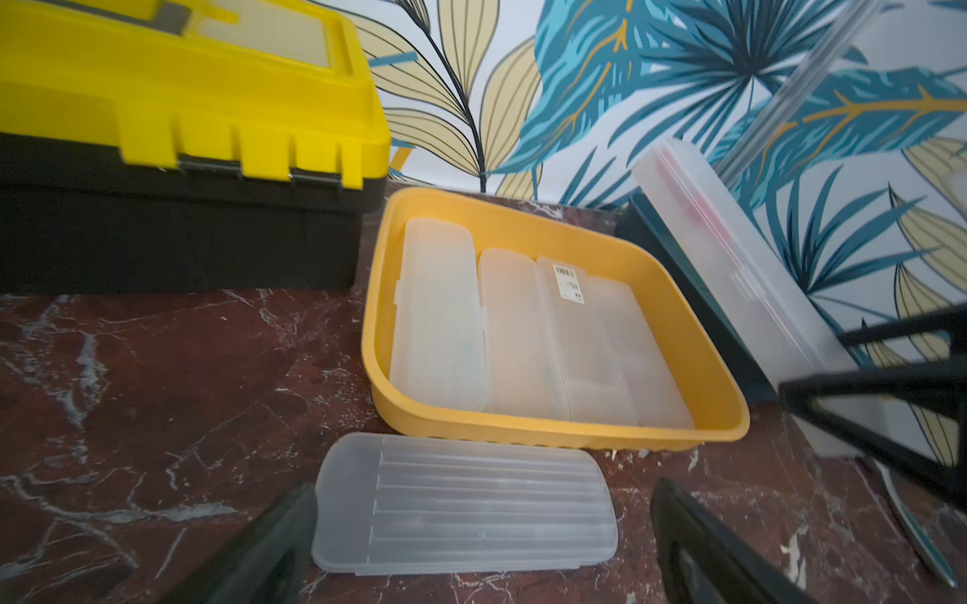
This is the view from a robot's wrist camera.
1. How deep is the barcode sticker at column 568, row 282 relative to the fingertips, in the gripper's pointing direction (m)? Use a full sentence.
Along the tool axis, the barcode sticker at column 568, row 282 sits beyond the tool tip by 0.32 m.
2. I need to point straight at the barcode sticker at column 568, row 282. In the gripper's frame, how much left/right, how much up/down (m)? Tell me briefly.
The gripper should go 0.11 m right and 0.08 m down.
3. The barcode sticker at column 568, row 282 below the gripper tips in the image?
No.
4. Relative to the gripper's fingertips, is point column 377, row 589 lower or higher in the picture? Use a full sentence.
In the picture, point column 377, row 589 appears lower than the gripper's fingertips.
